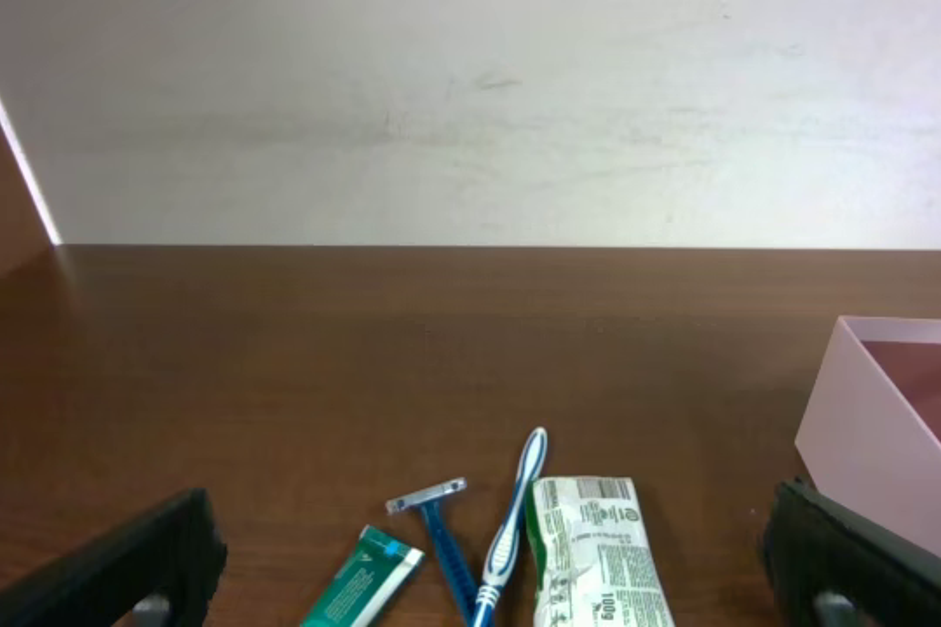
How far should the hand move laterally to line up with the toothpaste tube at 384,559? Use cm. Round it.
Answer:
6 centimetres left
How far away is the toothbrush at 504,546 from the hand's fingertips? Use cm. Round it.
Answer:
20 centimetres
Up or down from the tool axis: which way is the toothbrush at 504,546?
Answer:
down
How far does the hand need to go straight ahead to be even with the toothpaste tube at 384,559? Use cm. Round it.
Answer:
12 centimetres
